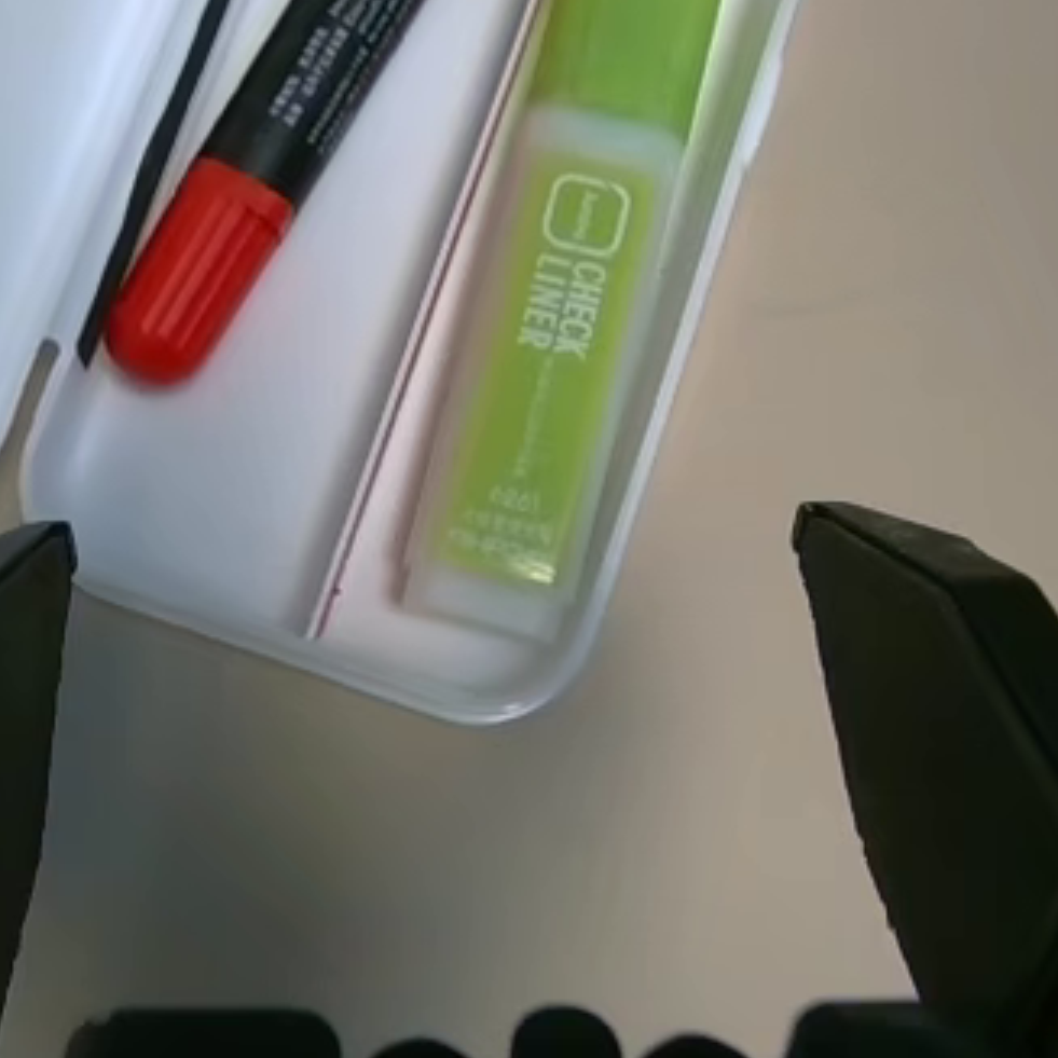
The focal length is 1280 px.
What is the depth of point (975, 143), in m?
0.206
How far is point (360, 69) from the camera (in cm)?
19.5
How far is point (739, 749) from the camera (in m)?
0.188
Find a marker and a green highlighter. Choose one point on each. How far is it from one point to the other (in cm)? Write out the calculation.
Marker: at (289, 118), depth ≈ 19.0 cm
Green highlighter: at (496, 554), depth ≈ 18.2 cm
Offset across the image ≈ 7.1 cm
Depth offset = 19.0 - 18.2 = 0.8 cm
Total distance = sqrt(offset across the image^2 + depth offset^2) = sqrt(7.1^2 + 0.8^2) = 7.1 cm
